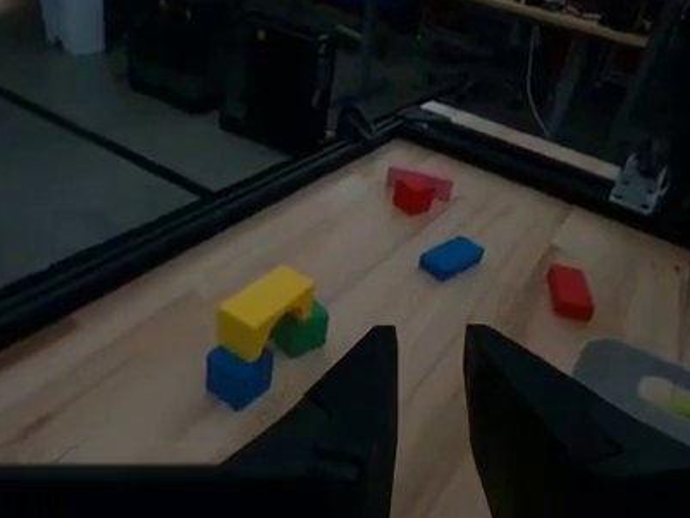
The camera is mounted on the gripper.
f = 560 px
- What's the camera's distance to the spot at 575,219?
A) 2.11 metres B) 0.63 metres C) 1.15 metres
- B) 0.63 metres
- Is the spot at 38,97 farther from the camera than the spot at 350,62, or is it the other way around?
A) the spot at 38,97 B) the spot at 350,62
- B) the spot at 350,62
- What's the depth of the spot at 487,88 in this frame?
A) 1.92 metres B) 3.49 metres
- B) 3.49 metres
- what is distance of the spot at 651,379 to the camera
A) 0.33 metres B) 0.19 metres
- A) 0.33 metres
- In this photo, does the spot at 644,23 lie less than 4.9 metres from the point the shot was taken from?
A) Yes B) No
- A) Yes
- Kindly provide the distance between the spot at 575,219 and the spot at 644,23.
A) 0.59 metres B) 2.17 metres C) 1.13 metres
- B) 2.17 metres
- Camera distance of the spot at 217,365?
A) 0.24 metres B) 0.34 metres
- B) 0.34 metres
